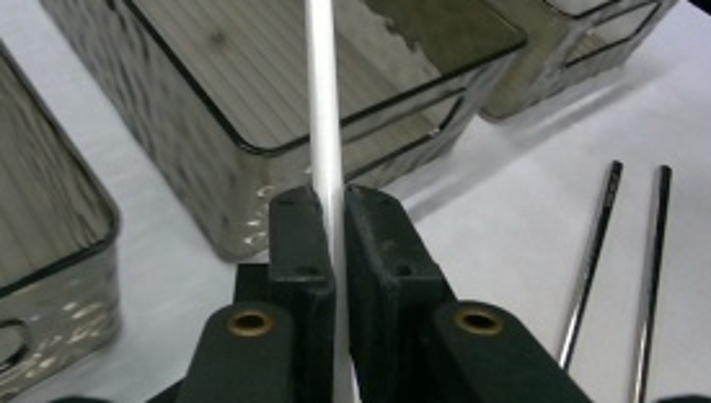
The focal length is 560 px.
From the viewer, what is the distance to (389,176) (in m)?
0.276

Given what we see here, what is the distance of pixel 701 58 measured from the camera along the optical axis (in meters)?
0.448

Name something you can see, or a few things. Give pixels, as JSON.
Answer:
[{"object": "stick", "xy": [321, 78]}]

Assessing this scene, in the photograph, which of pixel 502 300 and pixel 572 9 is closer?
pixel 502 300

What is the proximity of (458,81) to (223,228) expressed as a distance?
4.48 inches

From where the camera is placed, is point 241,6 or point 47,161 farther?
point 241,6

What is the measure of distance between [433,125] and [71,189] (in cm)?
16.4

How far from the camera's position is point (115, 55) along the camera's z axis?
235mm

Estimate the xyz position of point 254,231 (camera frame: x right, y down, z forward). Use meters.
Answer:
(-0.041, 0.012, 0.220)

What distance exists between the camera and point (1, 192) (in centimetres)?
21.9

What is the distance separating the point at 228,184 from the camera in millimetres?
197

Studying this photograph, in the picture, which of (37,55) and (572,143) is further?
(572,143)

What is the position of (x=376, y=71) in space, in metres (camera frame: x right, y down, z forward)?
(0.011, -0.077, 0.335)

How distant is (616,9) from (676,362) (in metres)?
0.177

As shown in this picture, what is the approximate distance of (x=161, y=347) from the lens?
0.679 ft

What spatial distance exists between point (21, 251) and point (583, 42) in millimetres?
318

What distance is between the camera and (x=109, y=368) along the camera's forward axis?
7.75 inches

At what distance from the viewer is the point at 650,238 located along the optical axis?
31.9 centimetres
